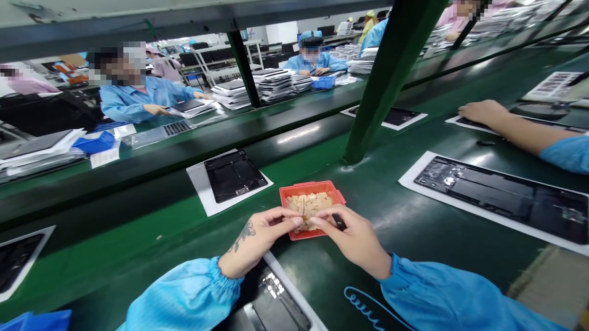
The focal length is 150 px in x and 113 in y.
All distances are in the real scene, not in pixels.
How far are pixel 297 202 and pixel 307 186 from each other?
0.07 metres

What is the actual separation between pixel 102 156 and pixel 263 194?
0.86 m

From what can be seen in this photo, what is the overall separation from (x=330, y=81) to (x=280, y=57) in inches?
102.97

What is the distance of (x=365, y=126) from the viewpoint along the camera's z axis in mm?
353

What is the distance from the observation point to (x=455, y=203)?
15.01 inches

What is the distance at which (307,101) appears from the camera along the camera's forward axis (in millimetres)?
1034

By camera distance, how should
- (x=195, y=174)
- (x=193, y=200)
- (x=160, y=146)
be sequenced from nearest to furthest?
(x=193, y=200), (x=195, y=174), (x=160, y=146)

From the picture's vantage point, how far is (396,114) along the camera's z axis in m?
0.72

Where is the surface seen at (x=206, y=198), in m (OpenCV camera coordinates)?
(-0.255, 0.127, 0.425)

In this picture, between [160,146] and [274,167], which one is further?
[160,146]

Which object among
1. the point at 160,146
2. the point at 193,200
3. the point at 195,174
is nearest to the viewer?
the point at 193,200

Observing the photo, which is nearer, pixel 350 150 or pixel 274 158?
pixel 350 150

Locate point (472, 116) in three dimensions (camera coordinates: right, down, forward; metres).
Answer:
(0.626, -0.231, 0.608)

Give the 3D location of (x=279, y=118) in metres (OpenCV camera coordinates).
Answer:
(-0.098, -0.400, 0.964)

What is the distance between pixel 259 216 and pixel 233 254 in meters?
0.07

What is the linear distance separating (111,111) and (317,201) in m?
1.27

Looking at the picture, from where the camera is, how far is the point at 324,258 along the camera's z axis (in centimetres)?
31.6

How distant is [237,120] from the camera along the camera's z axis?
829 millimetres

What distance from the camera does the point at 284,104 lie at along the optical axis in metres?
0.97

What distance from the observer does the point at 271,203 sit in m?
0.41

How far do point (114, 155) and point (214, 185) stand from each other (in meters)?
0.64

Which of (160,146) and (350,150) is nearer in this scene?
(350,150)

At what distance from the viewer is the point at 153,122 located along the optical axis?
104.1 cm
